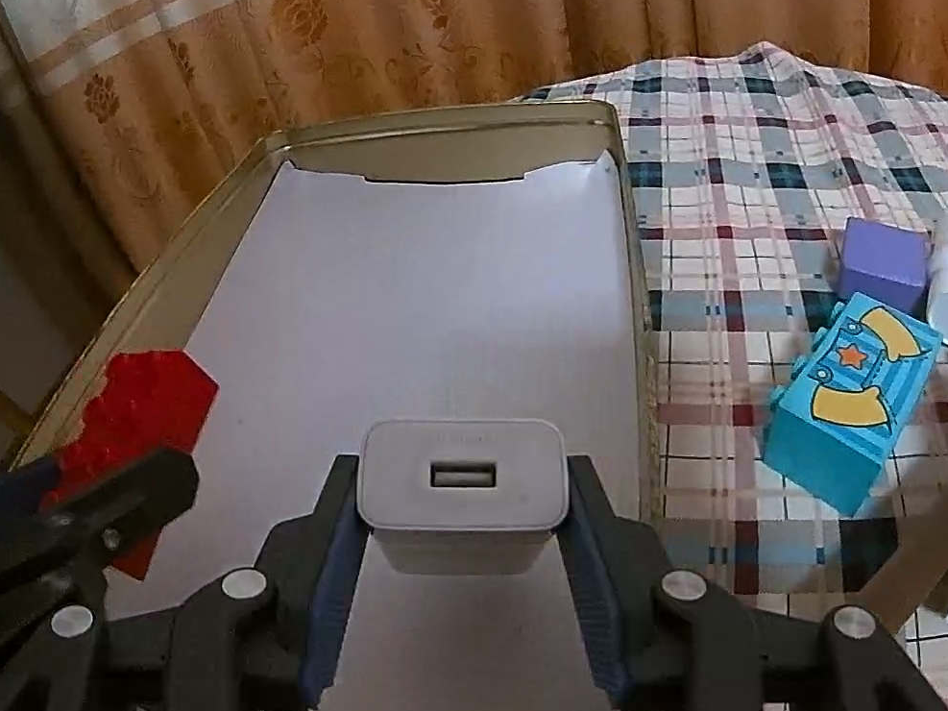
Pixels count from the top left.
[request] To bring the purple cube @ <882, 262> to the white USB charger block @ <457, 484>, is the motion to the right or to the left in the image?
[reply] Left
[request] To reach the white USB charger block @ <457, 484>, which way would the blue printed block @ <851, 407> need to slide across the image, right or left?
[reply] Left
[request] Is the white USB charger block @ <457, 484> more than 6.7 centimeters in width? Reply YES or NO.
[reply] NO
[request] Is the purple cube @ <882, 262> down or up from the blue printed block @ <851, 407> as it appears in the image?
[reply] Up
[request] Does the white USB charger block @ <457, 484> have to move farther from or closer to the camera to get to the purple cube @ <882, 262>?
[reply] Farther
